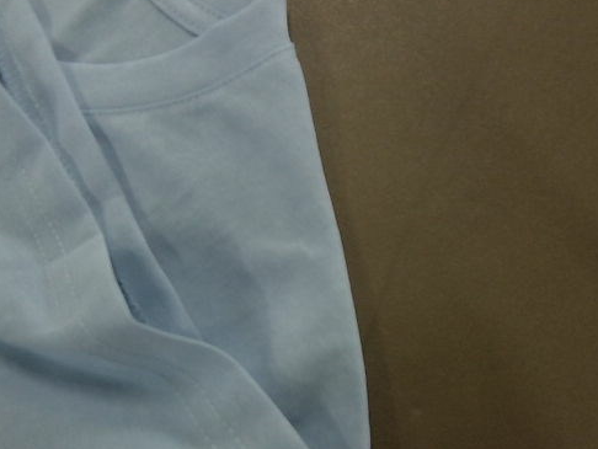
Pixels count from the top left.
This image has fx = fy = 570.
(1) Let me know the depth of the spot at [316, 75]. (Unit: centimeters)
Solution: Around 18.2 centimeters
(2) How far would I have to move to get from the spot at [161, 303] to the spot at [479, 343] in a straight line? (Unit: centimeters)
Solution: Around 9.3 centimeters
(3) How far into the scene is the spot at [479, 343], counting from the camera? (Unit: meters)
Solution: Around 0.158 meters
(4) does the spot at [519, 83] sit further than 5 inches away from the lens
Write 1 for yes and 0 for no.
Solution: 1
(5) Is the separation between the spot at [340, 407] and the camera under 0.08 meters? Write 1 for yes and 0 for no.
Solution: 0
